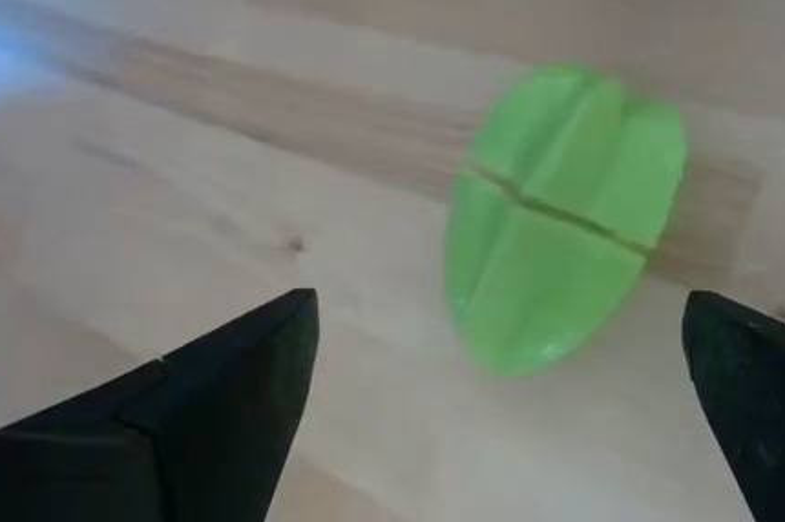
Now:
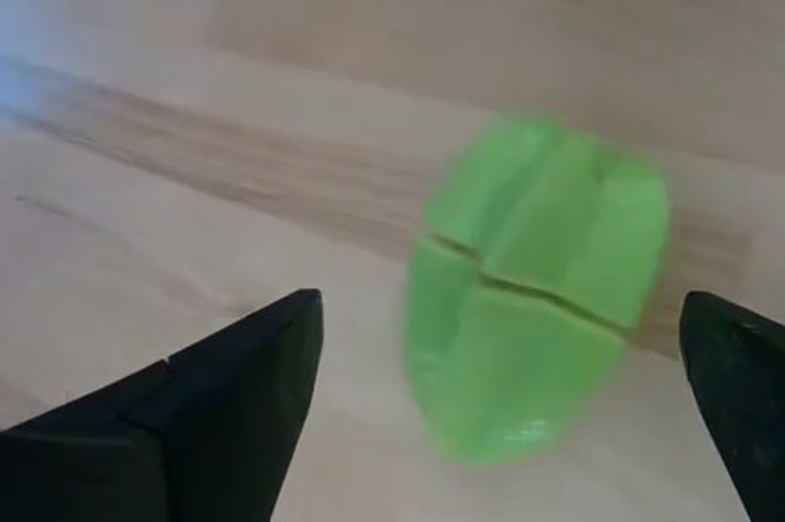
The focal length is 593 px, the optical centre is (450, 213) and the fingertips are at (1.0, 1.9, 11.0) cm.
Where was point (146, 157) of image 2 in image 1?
[199, 108]
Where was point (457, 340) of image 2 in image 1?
[491, 265]
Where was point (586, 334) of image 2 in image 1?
[611, 258]
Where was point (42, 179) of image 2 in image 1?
[100, 130]
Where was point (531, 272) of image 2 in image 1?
[562, 203]
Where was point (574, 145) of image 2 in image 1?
[603, 86]
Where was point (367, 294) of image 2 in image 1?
[408, 231]
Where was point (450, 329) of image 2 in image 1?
[486, 256]
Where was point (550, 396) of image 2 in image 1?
[575, 312]
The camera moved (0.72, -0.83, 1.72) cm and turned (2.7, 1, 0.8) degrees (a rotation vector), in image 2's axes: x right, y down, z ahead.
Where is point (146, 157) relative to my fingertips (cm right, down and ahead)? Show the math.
In image 1: (199, 108)
Lens distortion: small
Corrected for the turn = (199, 108) rotated by (-2.7, -1, -0.8) degrees = (187, 139)
Shift in x = 187 - 146 = 41 px
Pixels from centre = 187 - 450 = -263 px
Depth = (focal length × move right - pixels from centre × move ahead) / shift = (593 × 0.72 - (-263) × 1.72) / 41 = (426.96 - (-452.36)) / 41 = 879.32 / 41 = 21.4 cm
Right of the camera = (x - centre x) × depth / focal length = (146 - 450) × 21.4 / 593 = -11.0 cm
Down from the camera = (y - centre y) × depth / focal length = (157 - 213) × 21.4 / 593 = -2.0 cm
From the fingertips = (right, down, depth) - fingertips = (-11.0, -2.0, 21.4) - (1.0, 1.9, 11.0) = (-12.0, -3.9, 10.4) cm
Between the fingers? no
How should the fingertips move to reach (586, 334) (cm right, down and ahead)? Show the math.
In image 1: (611, 258)
Lens distortion: small
Corrected for the turn = (611, 258) rotated by (-2.7, -1, -0.8) degrees = (601, 284)
Shift in y = 284 - 334 = -50 px
Pixels from centre = 284 - 213 = 71 px
Depth = (focal length × move down - pixels from centre × move ahead) / shift = (593 × (-0.83) - 71 × 1.72) / (-50) = (-492.19 - 122.12) / (-50) = -614.31 / (-50) = 12.3 cm
Right of the camera = (x - centre x) × depth / focal length = (586 - 450) × 12.3 / 593 = 2.8 cm
Down from the camera = (y - centre y) × depth / focal length = (334 - 213) × 12.3 / 593 = 2.5 cm
From the fingertips = (right, down, depth) - fingertips = (2.8, 2.5, 12.3) - (1.0, 1.9, 11.0) = (1.8, 0.6, 1.3) cm
Between the fingers? maybe
